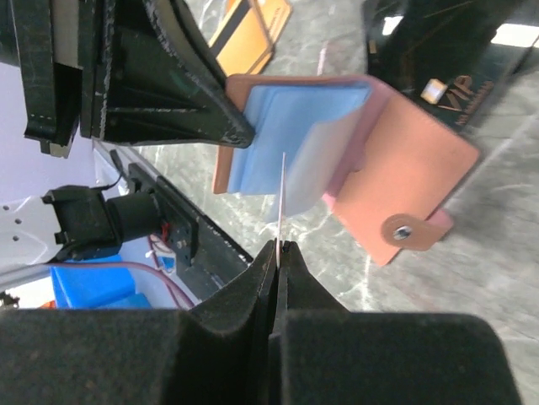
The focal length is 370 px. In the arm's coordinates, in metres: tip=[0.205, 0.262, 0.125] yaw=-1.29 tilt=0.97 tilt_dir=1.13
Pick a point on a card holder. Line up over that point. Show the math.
Card holder: pixel (404, 160)
Going straight down, the gripper lands at: (423, 196)
Offset right in the picture: about -0.014 m
Offset up in the picture: about 0.020 m
Picture right, in the arm's axes = (cos(yaw), sin(yaw)) = (cos(-1.29), sin(-1.29)) = (0.277, -0.961)
Picture up, in the arm's axes = (-sin(yaw), cos(yaw)) = (0.961, 0.277)
Move = offset right * picture right + offset up * picture up = -0.014 * (0.277, -0.961) + 0.020 * (0.961, 0.277) = (0.015, 0.019) m
New position = tip + move = (0.205, 0.262) + (0.015, 0.019) = (0.220, 0.281) m
Distance to move = sqrt(0.015^2 + 0.019^2) = 0.024 m
Lined up before moving (within 0.02 m)? 0.024 >= 0.02, so no
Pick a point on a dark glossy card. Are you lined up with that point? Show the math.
Dark glossy card: pixel (446, 45)
Going straight down, the gripper lands at: (423, 196)
Offset right in the picture: about 0.008 m
Offset up in the picture: about 0.083 m
Picture right, in the arm's axes = (cos(yaw), sin(yaw)) = (cos(-1.29), sin(-1.29)) = (0.277, -0.961)
Picture up, in the arm's axes = (-sin(yaw), cos(yaw)) = (0.961, 0.277)
Move = offset right * picture right + offset up * picture up = 0.008 * (0.277, -0.961) + 0.083 * (0.961, 0.277) = (0.082, 0.015) m
New position = tip + move = (0.205, 0.262) + (0.082, 0.015) = (0.287, 0.277) m
Distance to move = sqrt(0.082^2 + 0.015^2) = 0.083 m
Lined up (within 0.02 m)? 0.083 >= 0.02, so no
